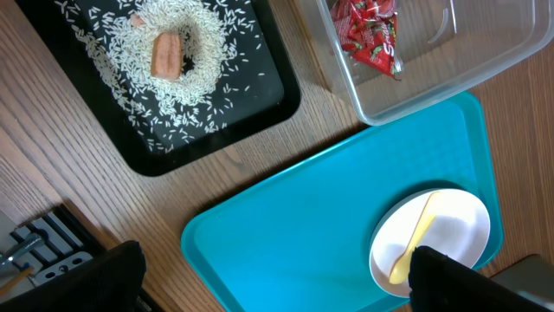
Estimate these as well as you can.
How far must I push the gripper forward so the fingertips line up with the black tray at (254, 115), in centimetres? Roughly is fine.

roughly 23 centimetres

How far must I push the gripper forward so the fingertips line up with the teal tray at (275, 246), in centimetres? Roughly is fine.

roughly 22 centimetres

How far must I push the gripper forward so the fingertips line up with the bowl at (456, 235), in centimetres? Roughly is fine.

roughly 26 centimetres

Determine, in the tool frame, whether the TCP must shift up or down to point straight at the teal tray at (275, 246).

down

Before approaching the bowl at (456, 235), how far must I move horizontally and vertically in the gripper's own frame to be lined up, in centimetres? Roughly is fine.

right by 27 centimetres, then down by 22 centimetres

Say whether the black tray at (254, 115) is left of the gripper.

yes

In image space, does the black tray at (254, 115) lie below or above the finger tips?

above

